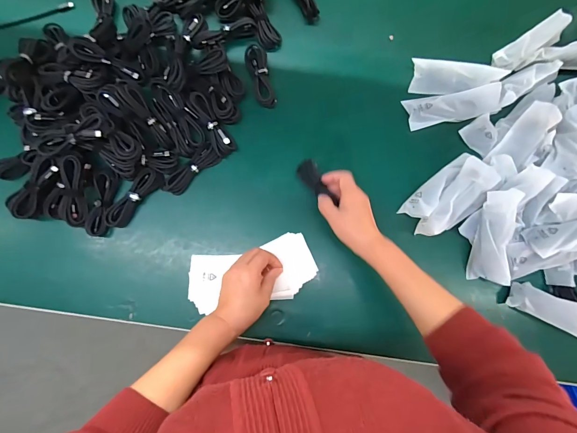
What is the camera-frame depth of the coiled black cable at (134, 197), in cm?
50.4
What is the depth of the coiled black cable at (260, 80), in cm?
54.0
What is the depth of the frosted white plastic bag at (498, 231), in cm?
49.3
